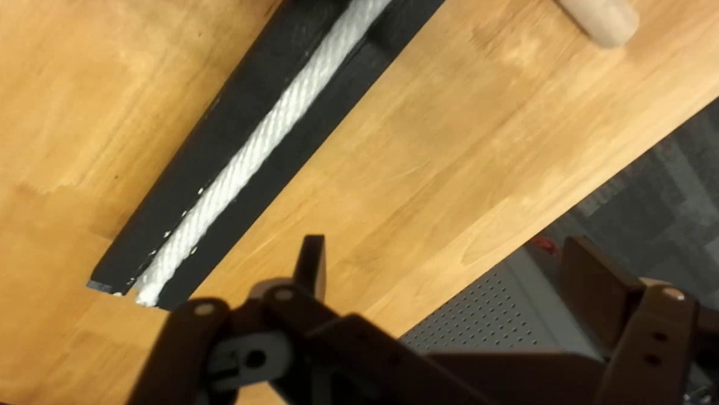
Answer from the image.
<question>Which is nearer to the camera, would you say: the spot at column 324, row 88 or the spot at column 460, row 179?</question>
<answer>The spot at column 324, row 88.</answer>
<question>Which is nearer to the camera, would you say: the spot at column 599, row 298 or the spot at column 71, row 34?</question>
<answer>The spot at column 599, row 298.</answer>
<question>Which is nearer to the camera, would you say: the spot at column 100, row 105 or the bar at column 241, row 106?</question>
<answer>The bar at column 241, row 106.</answer>
